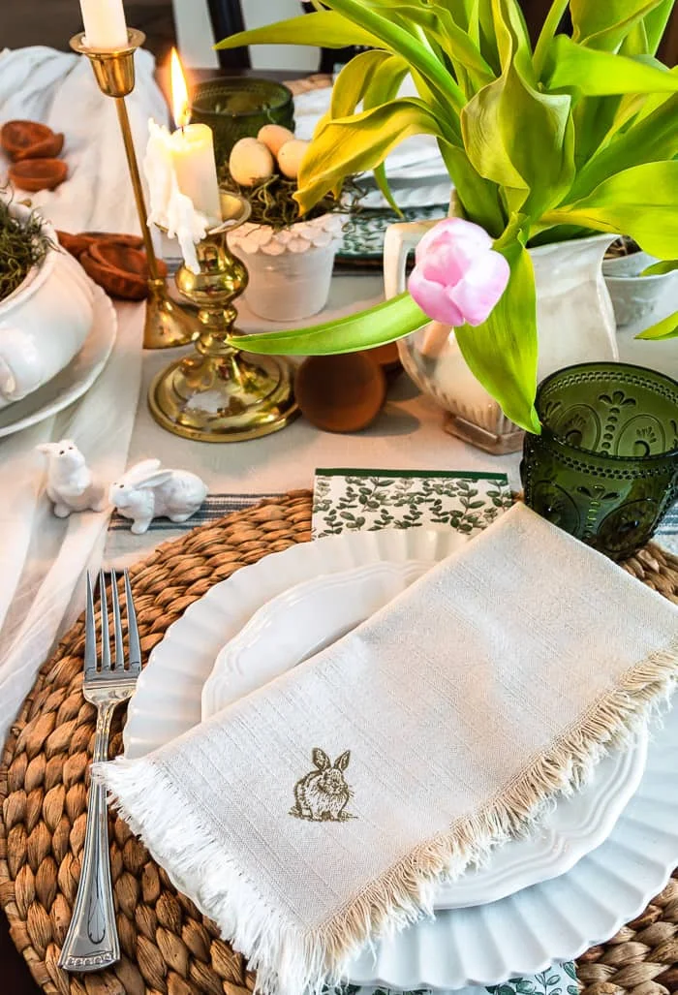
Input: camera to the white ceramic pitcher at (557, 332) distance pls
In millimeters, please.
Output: 779 millimeters.
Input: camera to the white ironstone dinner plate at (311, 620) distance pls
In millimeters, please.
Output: 684 millimeters.
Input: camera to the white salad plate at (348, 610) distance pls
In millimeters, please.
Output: 690 millimeters.
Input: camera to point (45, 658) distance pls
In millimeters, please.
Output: 719 millimeters.
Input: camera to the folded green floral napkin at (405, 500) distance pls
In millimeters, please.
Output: 807 millimeters.
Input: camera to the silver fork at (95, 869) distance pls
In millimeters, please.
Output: 614 millimeters.
